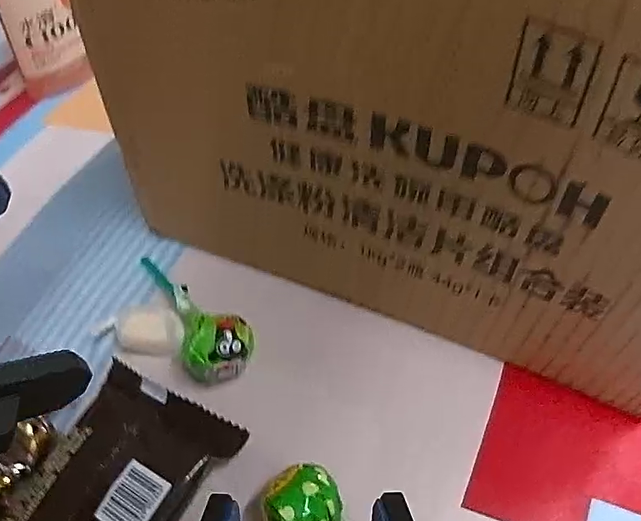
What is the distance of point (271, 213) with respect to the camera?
187 mm

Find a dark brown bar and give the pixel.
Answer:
(98,513)

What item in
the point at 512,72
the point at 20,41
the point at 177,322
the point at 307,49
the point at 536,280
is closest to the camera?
the point at 512,72

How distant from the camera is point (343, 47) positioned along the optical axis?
12.2 centimetres

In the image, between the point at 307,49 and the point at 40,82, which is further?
the point at 40,82

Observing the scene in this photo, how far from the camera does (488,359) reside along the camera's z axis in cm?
19.3

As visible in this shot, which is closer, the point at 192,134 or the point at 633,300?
the point at 633,300

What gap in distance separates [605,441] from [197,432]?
0.506 ft

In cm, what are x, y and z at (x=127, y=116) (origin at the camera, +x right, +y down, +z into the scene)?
(-7.0, -5.6, 17.7)

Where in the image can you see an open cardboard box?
[465, 130]

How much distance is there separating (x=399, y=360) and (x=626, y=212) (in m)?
0.106

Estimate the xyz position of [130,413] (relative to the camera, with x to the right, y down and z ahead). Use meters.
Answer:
(-0.067, 0.052, 0.166)

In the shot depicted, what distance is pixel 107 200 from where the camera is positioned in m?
0.262

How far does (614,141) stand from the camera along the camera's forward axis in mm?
105

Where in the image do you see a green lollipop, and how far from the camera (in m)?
(219, 347), 0.174 m

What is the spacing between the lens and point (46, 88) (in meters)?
0.347

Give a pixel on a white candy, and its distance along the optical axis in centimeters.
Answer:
[148, 326], 19.4 centimeters

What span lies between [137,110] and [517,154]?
127mm

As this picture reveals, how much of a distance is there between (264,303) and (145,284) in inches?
2.22

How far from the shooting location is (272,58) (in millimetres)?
134

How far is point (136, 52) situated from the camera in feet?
0.495
